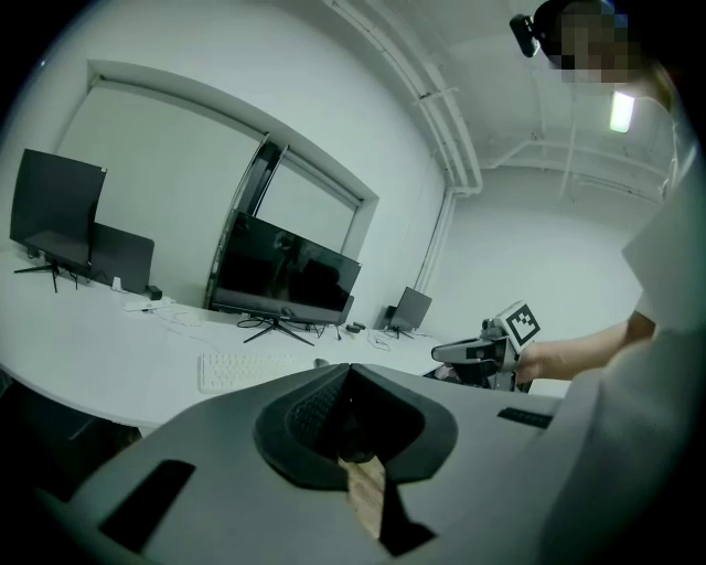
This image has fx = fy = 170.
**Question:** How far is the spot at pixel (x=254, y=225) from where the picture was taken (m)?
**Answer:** 0.509

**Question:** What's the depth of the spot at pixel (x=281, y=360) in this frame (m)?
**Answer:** 0.514

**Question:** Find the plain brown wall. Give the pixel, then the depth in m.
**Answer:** No plain brown wall in view.

